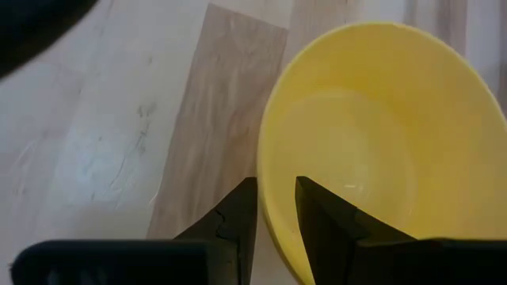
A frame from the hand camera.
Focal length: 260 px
Question: Would a 3 cm advance of the TCP along its approach vector fall short of the yellow bowl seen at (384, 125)?
Answer: Yes

Question: How far laterally do the gripper fingers have to travel to be aligned with the yellow bowl?
Answer: 6.3 cm right

Question: How far above or below the gripper's pointing line does the yellow bowl sit in the in-hand camera?
Answer: 1.7 cm up

